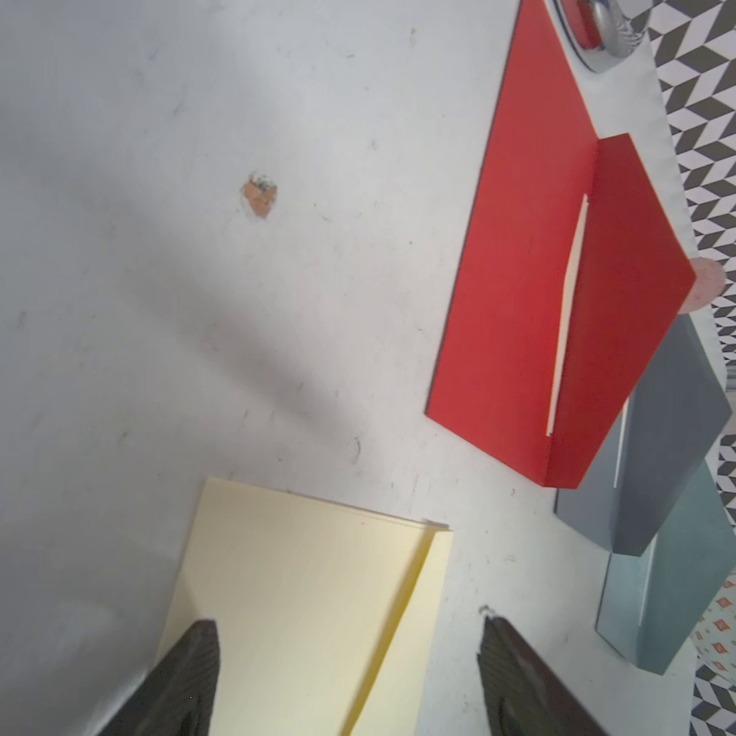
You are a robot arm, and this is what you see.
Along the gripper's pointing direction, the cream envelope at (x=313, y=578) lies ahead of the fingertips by 3 cm.
